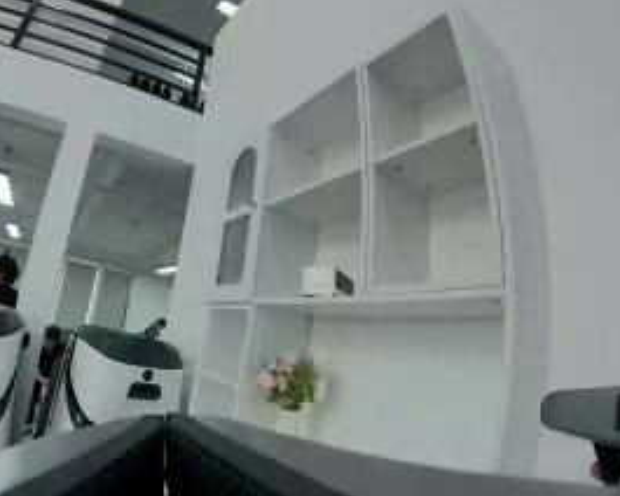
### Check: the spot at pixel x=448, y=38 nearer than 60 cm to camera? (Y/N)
N

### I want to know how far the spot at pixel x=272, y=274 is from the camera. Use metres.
1.133 m or so.

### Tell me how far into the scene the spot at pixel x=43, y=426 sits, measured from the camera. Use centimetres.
It's 125.2 cm away.

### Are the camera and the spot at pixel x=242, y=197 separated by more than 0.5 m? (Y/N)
Y

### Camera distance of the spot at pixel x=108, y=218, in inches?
I'd say 159.7 in.

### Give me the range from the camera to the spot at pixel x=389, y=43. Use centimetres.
Depth: 89.5 cm.

